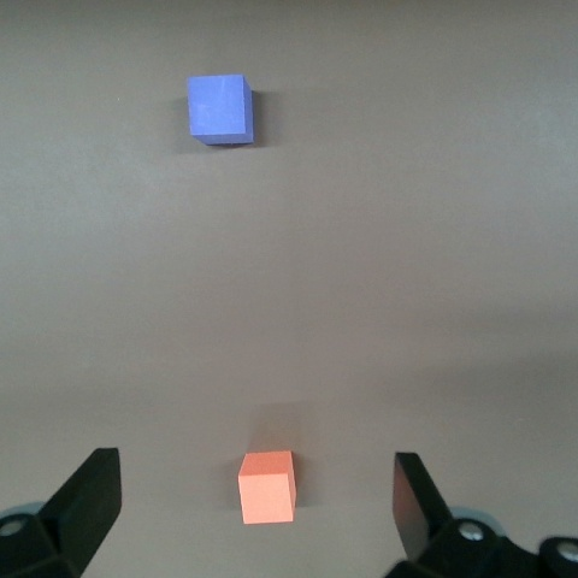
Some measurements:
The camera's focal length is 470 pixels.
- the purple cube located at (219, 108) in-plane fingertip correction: Left 6 cm, then up 21 cm
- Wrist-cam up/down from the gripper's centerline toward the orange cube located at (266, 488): Down
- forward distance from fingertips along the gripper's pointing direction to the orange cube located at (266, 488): 37 cm
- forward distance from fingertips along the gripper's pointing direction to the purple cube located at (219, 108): 35 cm
